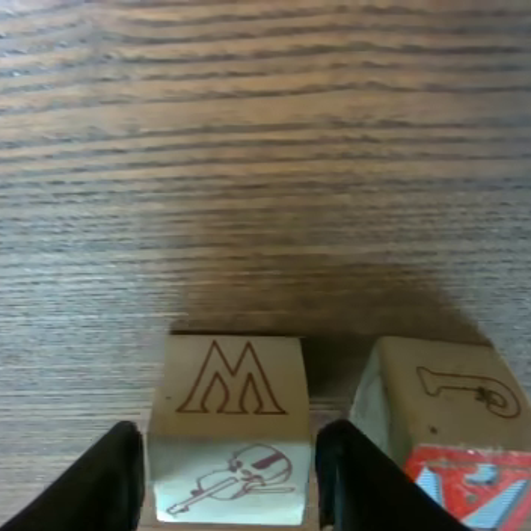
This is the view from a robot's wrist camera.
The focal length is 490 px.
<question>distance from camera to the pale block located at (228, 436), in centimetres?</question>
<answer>9 centimetres</answer>
